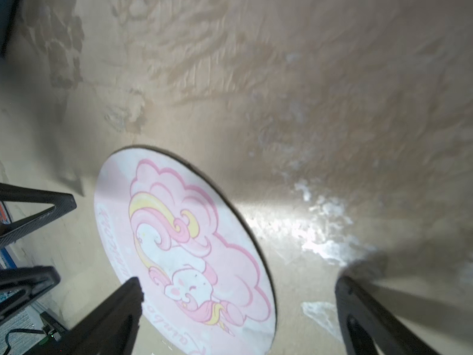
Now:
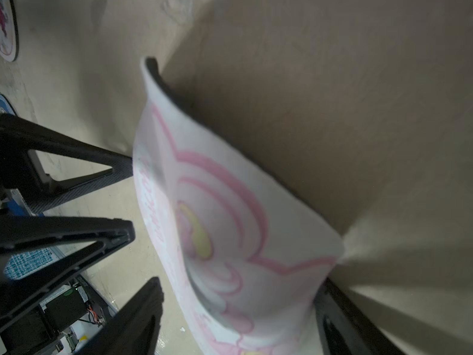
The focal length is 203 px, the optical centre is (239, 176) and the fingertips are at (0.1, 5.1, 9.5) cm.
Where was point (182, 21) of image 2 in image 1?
[119, 129]
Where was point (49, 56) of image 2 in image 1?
[21, 132]
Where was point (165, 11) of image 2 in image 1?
[107, 121]
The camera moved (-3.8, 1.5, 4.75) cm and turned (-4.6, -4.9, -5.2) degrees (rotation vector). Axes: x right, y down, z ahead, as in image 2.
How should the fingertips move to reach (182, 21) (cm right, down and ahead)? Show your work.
Same point in image 1: (119, 129)
Lens distortion: small
Without the rotation = (119, 129) rotated by (4.6, 4.9, 5.2) degrees = (144, 104)
Shift in y = 104 - 21 = 83 px
Pixels from centre = 104 - 176 = -72 px
Depth = (focal length · move down - pixels from centre · move ahead) / shift = (203 · 1.5 - (-72) · 4.75) / 83 = (304.5 - (-342)) / 83 = 646.5 / 83 = 7.8 cm
Right of the camera ≈ -2.2 cm
Down from the camera ≈ -5.5 cm
From the fingertips = (right, down, depth) - fingertips = (-2.2, -5.5, 7.8) - (0.1, 5.1, 9.5) = (-2.3, -10.6, -1.7) cm
Between the fingers? no
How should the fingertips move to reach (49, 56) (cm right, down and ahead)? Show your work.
Same point in image 1: (21, 132)
Lens distortion: small, but non-square pixels can throw off triangulation
Depth ≈ 16.4 cm
Right of the camera ≈ -15.4 cm
Down from the camera ≈ -9.0 cm
From the fingertips = (right, down, depth) - fingertips = (-15.4, -9.0, 16.4) - (0.1, 5.1, 9.5) = (-15.5, -14.1, 6.9) cm
Between the fingers? no
